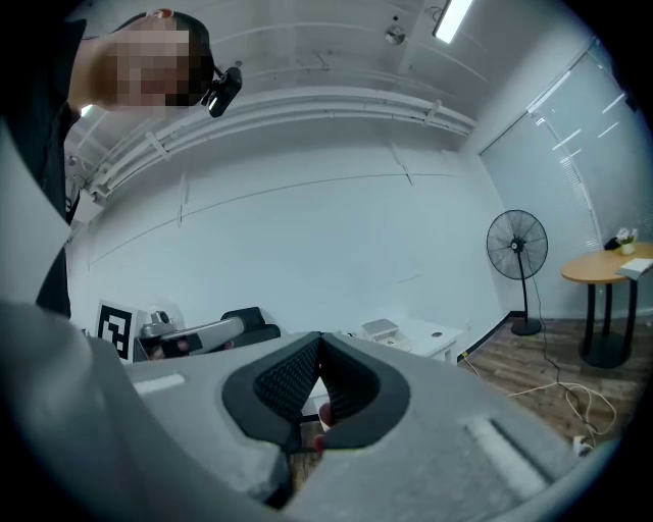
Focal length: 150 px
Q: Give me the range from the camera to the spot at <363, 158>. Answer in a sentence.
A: The camera sees the spot at <363, 158> at a depth of 1.371 meters.
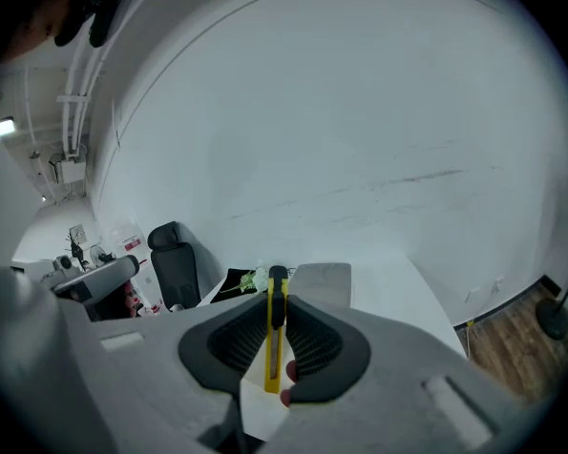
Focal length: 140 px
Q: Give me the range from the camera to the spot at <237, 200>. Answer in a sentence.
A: The camera sees the spot at <237, 200> at a depth of 0.628 meters.
